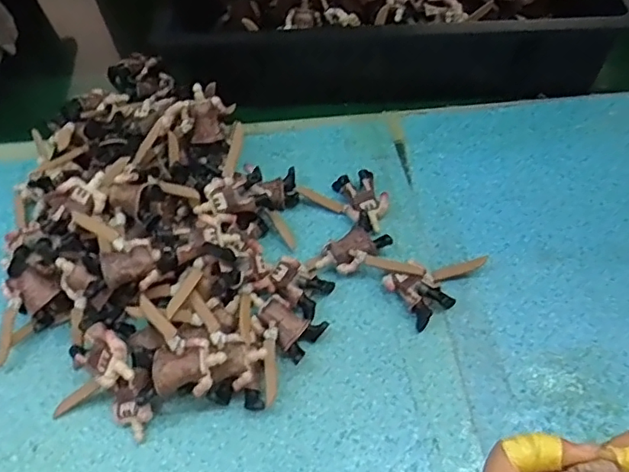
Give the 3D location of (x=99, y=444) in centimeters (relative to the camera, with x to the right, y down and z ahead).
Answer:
(-14.8, 14.3, 38.4)

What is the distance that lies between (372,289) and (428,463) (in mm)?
136

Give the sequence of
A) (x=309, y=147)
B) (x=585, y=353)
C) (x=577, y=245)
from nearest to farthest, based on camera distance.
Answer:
(x=585, y=353)
(x=577, y=245)
(x=309, y=147)

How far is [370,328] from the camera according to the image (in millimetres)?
428

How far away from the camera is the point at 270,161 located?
531 millimetres

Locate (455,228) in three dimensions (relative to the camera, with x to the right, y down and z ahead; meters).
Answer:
(0.120, -0.006, 0.476)

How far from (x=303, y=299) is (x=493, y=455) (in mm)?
193

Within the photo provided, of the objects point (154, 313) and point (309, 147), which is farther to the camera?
point (309, 147)

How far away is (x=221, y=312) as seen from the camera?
1.333 feet

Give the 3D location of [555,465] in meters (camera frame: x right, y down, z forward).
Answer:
(0.114, 0.108, 0.264)

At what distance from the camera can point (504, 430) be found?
1.241ft

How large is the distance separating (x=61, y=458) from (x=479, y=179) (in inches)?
15.84

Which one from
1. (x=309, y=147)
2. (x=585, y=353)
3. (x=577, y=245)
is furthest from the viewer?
(x=309, y=147)

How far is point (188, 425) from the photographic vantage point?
15.38 inches

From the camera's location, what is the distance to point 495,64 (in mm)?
592

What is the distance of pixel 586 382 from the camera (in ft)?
1.305

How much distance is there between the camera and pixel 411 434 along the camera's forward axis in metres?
0.382

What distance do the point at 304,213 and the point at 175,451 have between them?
0.216m

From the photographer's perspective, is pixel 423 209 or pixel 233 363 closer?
pixel 233 363

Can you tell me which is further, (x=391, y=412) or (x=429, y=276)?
(x=429, y=276)

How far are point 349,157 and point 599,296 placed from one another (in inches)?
9.58

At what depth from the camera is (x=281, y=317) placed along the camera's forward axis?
41.0 centimetres

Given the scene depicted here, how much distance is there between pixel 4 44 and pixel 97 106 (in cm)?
19.9
